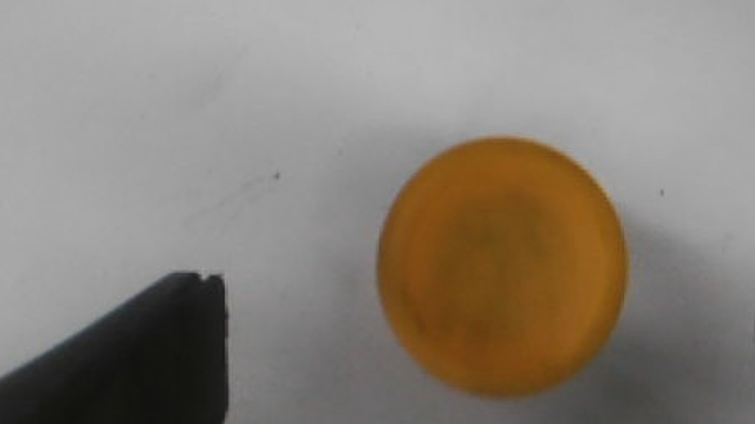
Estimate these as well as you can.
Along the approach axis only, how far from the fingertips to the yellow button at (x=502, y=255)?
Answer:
I'd say 0.5in.
